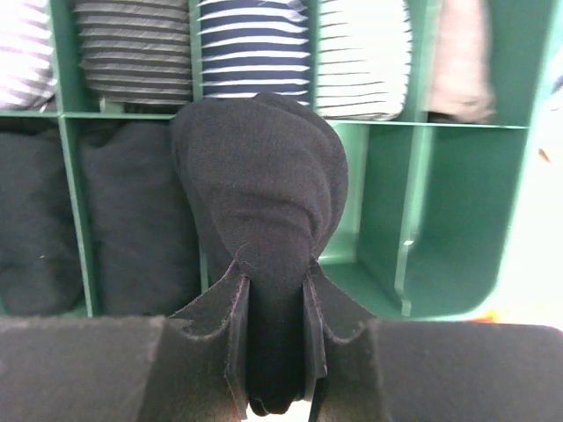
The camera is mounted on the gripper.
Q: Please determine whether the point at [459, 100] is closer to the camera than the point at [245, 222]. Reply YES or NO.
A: NO.
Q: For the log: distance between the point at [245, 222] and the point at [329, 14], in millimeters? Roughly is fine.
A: Approximately 130 millimetres.
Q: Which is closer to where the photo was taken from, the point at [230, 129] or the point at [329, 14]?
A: The point at [230, 129].
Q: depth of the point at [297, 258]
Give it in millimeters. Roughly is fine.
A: Approximately 105 millimetres.
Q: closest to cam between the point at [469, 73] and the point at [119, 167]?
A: The point at [119, 167].
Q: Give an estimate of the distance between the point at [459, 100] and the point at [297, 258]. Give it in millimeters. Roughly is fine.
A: Approximately 160 millimetres.
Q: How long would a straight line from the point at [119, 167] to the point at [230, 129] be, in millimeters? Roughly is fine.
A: Approximately 75 millimetres.
